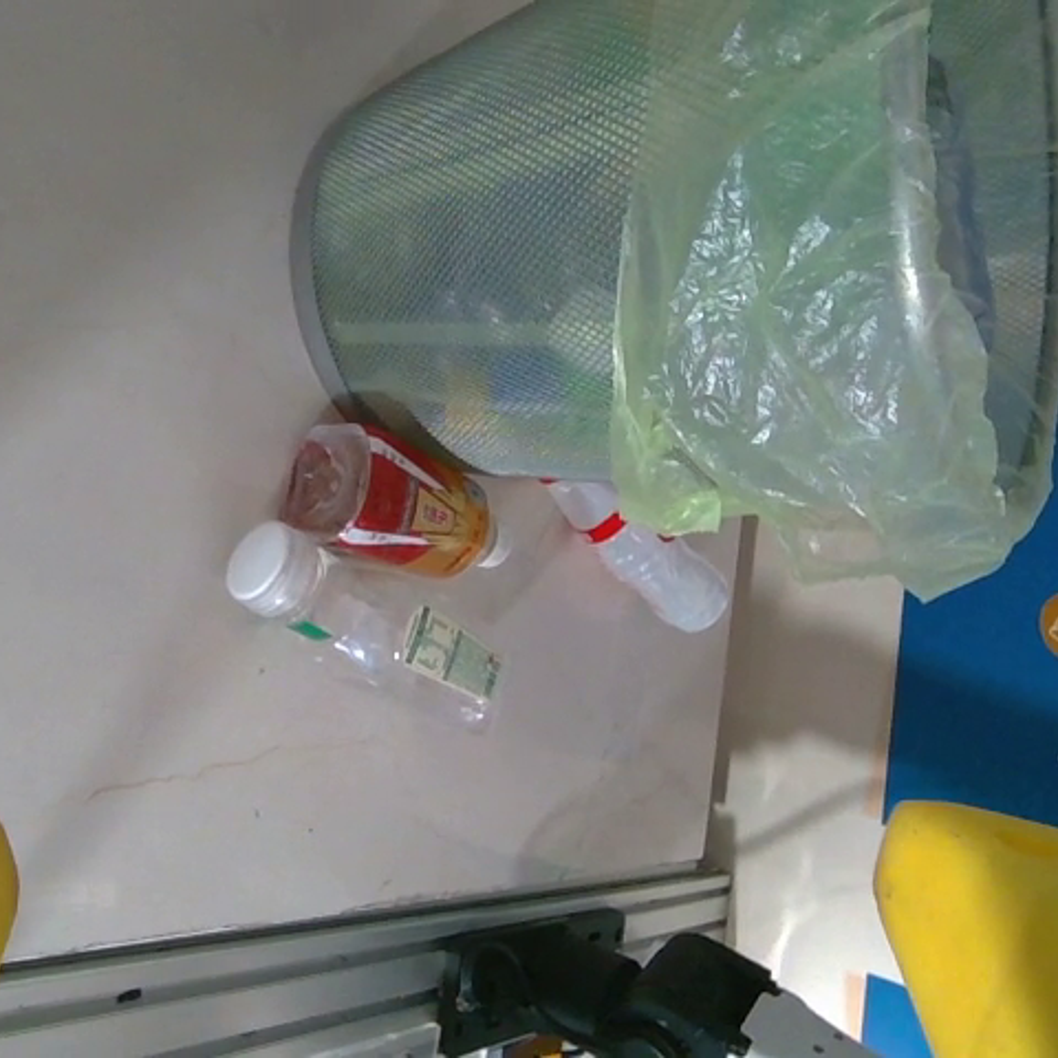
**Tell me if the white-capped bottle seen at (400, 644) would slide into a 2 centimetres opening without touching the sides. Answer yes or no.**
No

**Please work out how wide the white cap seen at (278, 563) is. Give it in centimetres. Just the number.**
4.0

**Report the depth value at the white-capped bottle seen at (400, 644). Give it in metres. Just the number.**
0.406

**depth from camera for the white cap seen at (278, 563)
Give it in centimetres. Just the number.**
36.9

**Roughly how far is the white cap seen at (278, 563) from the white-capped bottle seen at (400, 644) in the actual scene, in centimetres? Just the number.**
7.4

